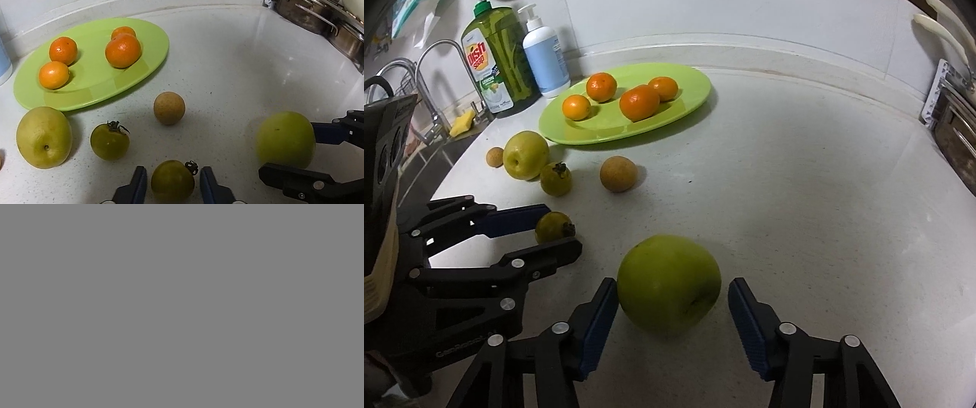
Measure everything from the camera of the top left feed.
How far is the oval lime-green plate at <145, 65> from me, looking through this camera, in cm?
18.8 cm.
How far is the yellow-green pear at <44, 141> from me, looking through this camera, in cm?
10.8 cm.
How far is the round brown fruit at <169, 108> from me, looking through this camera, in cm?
14.7 cm.
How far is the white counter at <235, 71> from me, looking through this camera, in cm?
21.7 cm.
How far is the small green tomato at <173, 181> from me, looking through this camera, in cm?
10.8 cm.
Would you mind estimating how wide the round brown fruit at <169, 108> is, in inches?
1.1 in.
